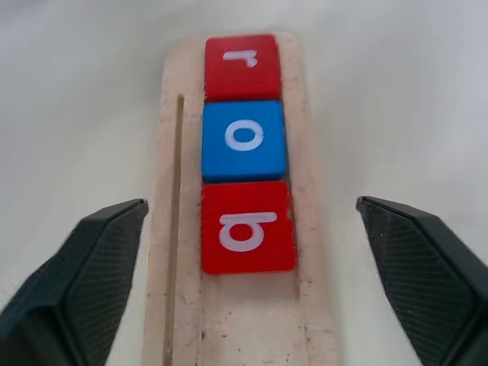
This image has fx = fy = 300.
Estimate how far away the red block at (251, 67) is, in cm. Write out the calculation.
Real span ≈ 3.1 cm
Edge pixels: (205, 69), (279, 67)
Span in pixels = √((279 − 205)² + (69 − 67)²) = 74 px
Depth = focal length × real span / span in pixels = 300 × 3.1 / 74 = 12.6 cm
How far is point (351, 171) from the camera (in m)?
0.12
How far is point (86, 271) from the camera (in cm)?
6.2
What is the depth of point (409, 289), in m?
0.07
